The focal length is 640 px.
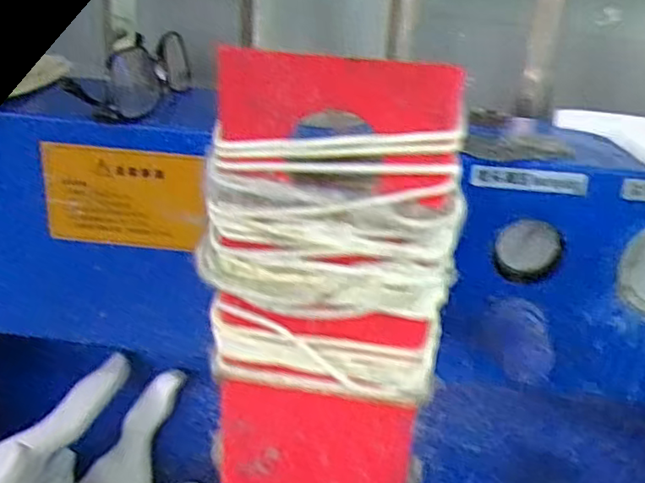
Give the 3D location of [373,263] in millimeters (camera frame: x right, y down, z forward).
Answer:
(13, 6, 168)

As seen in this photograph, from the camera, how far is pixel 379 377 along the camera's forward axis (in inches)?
7.09

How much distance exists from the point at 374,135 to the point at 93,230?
0.293 metres

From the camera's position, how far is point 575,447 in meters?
0.567

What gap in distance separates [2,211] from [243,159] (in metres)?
0.291

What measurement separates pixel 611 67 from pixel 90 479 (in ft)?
1.988

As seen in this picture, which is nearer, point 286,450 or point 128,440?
point 286,450

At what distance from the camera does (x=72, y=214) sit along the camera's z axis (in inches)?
15.42

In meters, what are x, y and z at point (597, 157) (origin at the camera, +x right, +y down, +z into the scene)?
(0.158, -0.048, 0.371)

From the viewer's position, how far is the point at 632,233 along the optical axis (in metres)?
0.364

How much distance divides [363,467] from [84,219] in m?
0.261

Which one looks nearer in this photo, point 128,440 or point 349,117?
point 349,117

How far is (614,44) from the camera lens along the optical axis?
58.0 cm

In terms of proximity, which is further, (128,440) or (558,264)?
(128,440)

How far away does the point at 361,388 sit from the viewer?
0.586 ft

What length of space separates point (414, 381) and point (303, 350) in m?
0.032

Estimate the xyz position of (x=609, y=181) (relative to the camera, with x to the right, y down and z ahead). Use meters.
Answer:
(0.156, -0.033, 0.352)

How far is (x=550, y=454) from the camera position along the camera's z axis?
0.571 metres

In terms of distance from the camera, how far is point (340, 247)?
16.6cm

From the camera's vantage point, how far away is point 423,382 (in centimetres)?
18.3

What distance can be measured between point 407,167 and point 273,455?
0.325ft

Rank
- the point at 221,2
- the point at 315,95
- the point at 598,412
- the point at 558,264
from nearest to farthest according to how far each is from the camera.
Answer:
the point at 315,95 → the point at 558,264 → the point at 598,412 → the point at 221,2

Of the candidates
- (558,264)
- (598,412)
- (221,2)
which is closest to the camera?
(558,264)
